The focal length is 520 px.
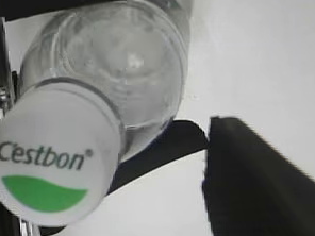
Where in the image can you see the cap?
[52,167]

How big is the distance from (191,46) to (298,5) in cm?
5.9

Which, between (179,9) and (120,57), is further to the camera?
(179,9)

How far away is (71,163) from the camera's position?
4.74 inches

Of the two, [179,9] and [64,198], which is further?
[179,9]

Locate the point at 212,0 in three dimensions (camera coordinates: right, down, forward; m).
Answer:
(0.029, -0.063, 0.279)

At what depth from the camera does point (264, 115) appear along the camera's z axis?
30.4cm

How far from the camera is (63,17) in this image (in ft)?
0.581

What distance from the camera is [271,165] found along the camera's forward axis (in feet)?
0.326

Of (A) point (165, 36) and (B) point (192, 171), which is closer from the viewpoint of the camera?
(A) point (165, 36)

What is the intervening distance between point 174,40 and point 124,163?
0.157 ft

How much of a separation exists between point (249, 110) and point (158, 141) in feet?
0.383

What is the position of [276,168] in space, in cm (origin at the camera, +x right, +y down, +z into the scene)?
(2.1, 0.9, 9.8)

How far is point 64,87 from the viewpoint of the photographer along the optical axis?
129 millimetres

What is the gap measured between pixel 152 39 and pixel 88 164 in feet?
0.234

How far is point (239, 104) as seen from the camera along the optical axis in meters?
0.303

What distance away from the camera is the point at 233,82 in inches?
11.69

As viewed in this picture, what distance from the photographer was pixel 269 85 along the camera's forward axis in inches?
11.67
